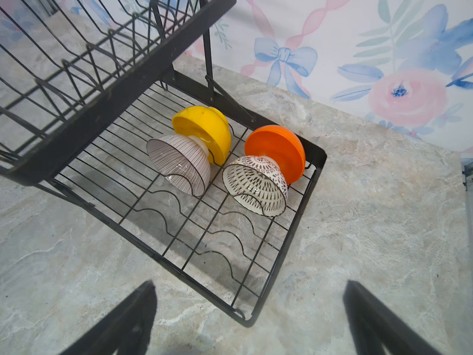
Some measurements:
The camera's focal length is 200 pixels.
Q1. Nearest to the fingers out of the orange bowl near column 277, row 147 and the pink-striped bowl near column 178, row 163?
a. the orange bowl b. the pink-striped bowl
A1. a.

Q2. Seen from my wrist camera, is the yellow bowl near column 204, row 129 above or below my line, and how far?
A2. up: 13 mm

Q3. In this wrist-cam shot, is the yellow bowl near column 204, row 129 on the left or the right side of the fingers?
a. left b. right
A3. a.

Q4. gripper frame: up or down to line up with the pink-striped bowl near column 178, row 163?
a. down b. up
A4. a.

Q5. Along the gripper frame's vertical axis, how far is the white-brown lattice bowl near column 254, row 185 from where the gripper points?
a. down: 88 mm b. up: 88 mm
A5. a.

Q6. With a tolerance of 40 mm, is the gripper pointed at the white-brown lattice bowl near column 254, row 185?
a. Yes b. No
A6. b.

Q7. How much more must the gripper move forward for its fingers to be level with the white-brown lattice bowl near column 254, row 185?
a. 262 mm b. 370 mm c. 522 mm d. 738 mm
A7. a.

